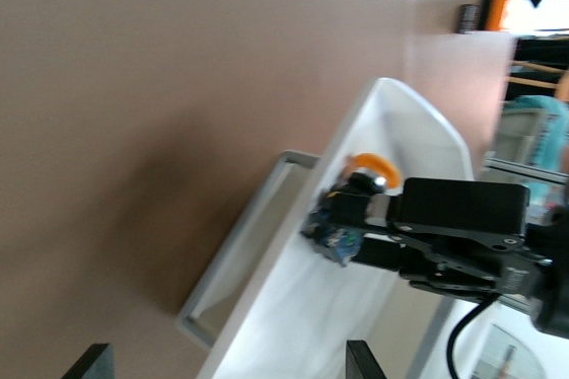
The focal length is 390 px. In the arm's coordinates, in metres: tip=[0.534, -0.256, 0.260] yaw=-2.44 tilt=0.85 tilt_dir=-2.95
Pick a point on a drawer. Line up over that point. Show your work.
Drawer: pixel (304, 329)
Spot straight below the gripper: (25, 180)
Error right in the image ≈ 0.127 m
Error up in the image ≈ -0.119 m
Image right, in the arm's axes = (cos(yaw), sin(yaw)) = (cos(-2.44), sin(-2.44)) = (-0.764, -0.645)
Image up, in the arm's axes = (-sin(yaw), cos(yaw)) = (0.645, -0.764)
Move = error right · image right + error up · image up = 0.127 · (-0.764, -0.645) + (-0.119) · (0.645, -0.764) = (-0.174, 0.009) m
New position = tip + move = (0.534, -0.256) + (-0.174, 0.009) = (0.360, -0.247) m
Distance to move = √((-0.174)² + 0.009²) = 0.174 m
Lined up to begin with (within 0.02 m)? 0.174 ≥ 0.02, so no
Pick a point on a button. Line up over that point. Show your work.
Button: pixel (374, 169)
Spot straight below the gripper: (25, 180)
Error right in the image ≈ 0.172 m
Error up in the image ≈ 0.021 m
Image right, in the arm's axes = (cos(yaw), sin(yaw)) = (cos(-2.44), sin(-2.44)) = (-0.764, -0.645)
Image up, in the arm's axes = (-sin(yaw), cos(yaw)) = (0.645, -0.764)
Move = error right · image right + error up · image up = 0.172 · (-0.764, -0.645) + 0.021 · (0.645, -0.764) = (-0.118, -0.127) m
New position = tip + move = (0.534, -0.256) + (-0.118, -0.127) = (0.416, -0.383) m
Distance to move = √((-0.118)² + (-0.127)²) = 0.173 m
Lined up to begin with (within 0.02 m)? 0.173 ≥ 0.02, so no
